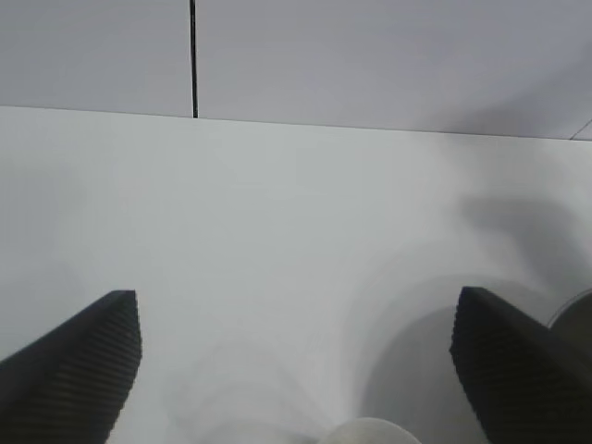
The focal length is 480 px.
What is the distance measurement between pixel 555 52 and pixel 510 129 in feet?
0.358

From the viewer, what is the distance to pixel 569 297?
16.73 inches

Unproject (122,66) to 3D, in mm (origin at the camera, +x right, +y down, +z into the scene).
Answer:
(-146, -122, 390)

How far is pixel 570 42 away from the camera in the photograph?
0.422 metres

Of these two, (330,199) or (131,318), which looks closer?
(131,318)

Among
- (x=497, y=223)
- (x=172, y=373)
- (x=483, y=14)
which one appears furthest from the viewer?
(x=497, y=223)

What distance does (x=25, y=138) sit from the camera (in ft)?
1.306

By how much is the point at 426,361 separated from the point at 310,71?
258mm

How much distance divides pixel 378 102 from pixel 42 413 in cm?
42.6

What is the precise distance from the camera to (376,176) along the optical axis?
18.19 inches

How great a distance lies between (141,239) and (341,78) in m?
0.222

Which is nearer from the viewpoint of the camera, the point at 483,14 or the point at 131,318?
the point at 131,318

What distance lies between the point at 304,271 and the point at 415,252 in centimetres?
10.4

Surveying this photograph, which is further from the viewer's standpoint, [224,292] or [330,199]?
[330,199]

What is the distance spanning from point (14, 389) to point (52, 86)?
0.388 m

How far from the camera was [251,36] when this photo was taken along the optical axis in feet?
1.242

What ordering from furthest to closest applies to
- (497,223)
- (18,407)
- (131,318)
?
1. (497,223)
2. (131,318)
3. (18,407)

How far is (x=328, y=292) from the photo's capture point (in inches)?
14.95

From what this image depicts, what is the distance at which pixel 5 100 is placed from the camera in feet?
1.345

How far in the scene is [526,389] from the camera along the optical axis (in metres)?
0.090

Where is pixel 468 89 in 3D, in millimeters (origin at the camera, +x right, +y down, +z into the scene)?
(160, -122, 461)

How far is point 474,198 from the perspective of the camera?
18.62 inches

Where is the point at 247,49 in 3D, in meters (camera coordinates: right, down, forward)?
(-0.045, -0.136, 0.389)
